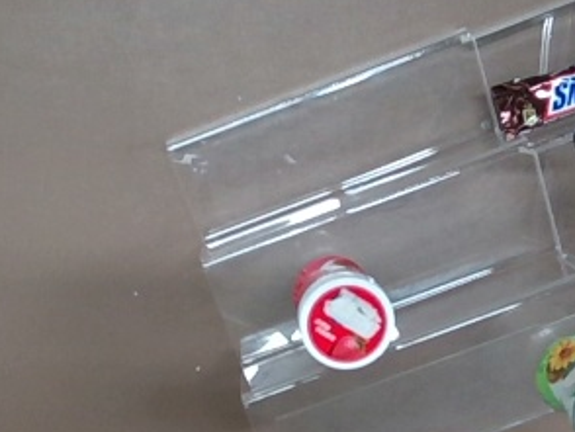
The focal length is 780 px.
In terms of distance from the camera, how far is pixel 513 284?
0.583m

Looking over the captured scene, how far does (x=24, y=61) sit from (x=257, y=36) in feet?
0.538

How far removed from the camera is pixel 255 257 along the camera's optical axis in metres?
0.579

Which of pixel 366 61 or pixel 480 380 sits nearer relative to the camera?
pixel 480 380

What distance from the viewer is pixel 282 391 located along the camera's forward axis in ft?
1.835

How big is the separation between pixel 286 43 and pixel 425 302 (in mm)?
215

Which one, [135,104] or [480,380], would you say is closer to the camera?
[480,380]

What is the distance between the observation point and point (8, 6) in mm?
557

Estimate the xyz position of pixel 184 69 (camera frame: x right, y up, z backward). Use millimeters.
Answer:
(-73, 103, -565)

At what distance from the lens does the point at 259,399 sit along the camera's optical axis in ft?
1.845

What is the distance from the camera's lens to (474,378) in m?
0.501

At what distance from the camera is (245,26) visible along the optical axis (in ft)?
1.846

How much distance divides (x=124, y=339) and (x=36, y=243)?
0.318ft

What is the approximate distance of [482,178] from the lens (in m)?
0.581

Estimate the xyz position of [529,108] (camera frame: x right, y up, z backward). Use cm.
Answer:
(15.6, 6.9, -51.5)

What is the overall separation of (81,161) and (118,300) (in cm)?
10.6

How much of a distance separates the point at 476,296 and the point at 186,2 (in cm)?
29.8

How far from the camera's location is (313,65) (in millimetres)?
566

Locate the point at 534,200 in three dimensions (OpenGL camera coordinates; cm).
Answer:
(18.4, 1.1, -58.5)

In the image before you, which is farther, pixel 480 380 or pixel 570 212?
pixel 570 212

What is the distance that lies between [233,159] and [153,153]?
2.30 inches
